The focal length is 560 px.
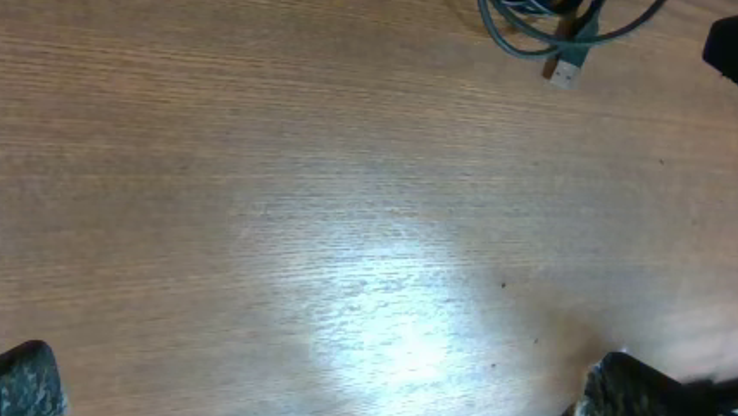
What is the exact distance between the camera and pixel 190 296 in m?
0.27

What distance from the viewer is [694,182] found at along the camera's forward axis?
0.43 meters

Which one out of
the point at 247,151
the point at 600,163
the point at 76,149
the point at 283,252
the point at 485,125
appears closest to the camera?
the point at 76,149

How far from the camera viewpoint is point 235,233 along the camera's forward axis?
272mm

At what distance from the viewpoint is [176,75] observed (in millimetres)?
234

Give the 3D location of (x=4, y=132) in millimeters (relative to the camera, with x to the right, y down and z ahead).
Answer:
(-144, -30, 211)

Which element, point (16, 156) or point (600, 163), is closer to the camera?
point (16, 156)

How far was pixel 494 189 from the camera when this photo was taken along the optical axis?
339 millimetres

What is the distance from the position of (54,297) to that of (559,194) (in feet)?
0.96

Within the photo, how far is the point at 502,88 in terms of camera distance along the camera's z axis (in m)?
0.32

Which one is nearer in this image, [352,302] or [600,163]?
[352,302]

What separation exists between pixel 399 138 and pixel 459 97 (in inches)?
1.62

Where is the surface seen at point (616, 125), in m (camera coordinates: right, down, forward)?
(0.159, -0.054, 0.368)

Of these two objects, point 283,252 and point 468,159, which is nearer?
point 283,252

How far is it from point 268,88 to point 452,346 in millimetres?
211

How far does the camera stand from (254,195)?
0.27 metres

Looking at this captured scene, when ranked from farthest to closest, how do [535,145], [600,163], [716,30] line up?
[600,163], [535,145], [716,30]

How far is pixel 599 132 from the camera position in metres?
0.36

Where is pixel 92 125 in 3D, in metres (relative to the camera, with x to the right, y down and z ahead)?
(-0.115, -0.034, 0.225)

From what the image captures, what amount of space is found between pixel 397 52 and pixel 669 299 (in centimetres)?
33.3

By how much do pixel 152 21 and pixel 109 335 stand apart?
14.7cm

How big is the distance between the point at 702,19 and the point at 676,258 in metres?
0.18

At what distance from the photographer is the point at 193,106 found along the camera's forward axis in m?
0.24
